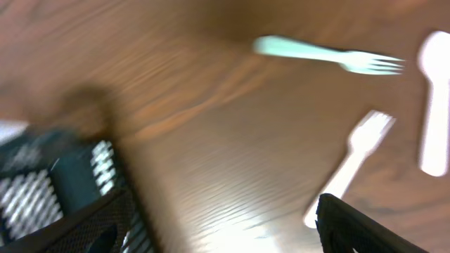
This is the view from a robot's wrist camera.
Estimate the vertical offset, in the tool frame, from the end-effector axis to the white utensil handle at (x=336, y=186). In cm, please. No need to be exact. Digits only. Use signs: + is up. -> -11
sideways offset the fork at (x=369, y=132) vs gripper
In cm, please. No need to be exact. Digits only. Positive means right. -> 18
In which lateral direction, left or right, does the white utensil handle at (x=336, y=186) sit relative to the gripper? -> right
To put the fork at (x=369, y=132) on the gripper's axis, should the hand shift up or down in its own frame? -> down
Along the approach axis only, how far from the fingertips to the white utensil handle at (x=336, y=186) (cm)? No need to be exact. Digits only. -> 15
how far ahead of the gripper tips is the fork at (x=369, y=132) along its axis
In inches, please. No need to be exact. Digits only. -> 7
